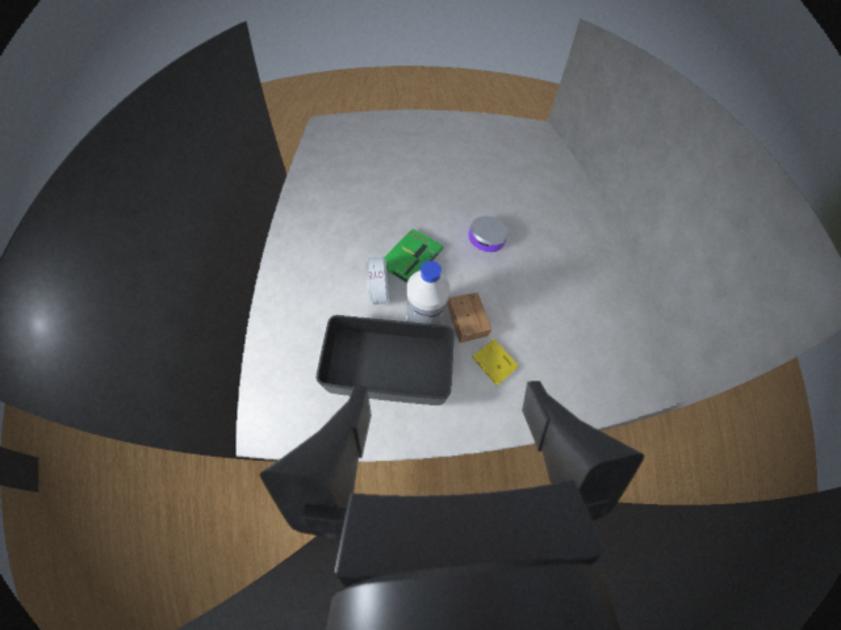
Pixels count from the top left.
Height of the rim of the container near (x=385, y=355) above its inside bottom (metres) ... 0.05 metres
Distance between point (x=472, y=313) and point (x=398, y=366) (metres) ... 0.16 metres
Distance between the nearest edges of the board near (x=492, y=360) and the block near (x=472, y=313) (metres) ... 0.01 metres
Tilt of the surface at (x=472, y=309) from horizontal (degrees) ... 0 deg
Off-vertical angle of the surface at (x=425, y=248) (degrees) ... 90 deg
